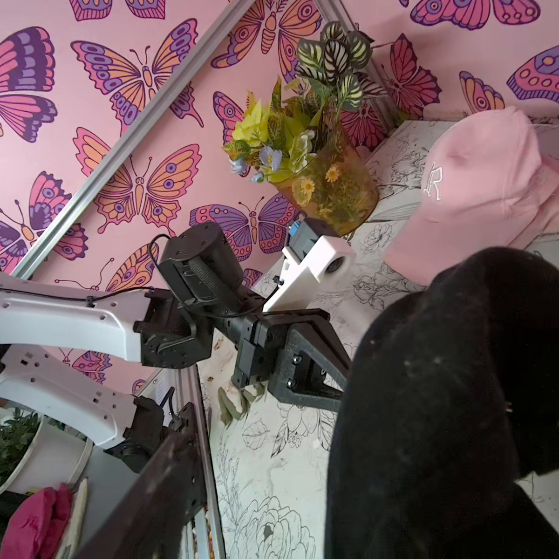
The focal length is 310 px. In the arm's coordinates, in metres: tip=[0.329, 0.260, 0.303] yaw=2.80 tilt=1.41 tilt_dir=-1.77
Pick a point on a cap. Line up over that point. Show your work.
Cap: pixel (490, 181)
Where the gripper would land: below the picture
Error right in the picture ≈ 0.154 m
Error up in the picture ≈ 0.285 m
Picture right, in the arm's axes = (cos(yaw), sin(yaw)) = (cos(2.80), sin(2.80)) = (-0.942, 0.335)
Picture up, in the arm's axes = (-sin(yaw), cos(yaw)) = (-0.335, -0.942)
Move = error right × picture right + error up × picture up = 0.154 × (-0.942, 0.335) + 0.285 × (-0.335, -0.942) = (-0.241, -0.217) m
Goal = tip + move = (0.329, 0.260) + (-0.241, -0.217) = (0.088, 0.043) m
Distance to move = √((-0.241)² + (-0.217)²) = 0.324 m
Lined up to begin with (within 0.02 m)? 0.324 ≥ 0.02, so no
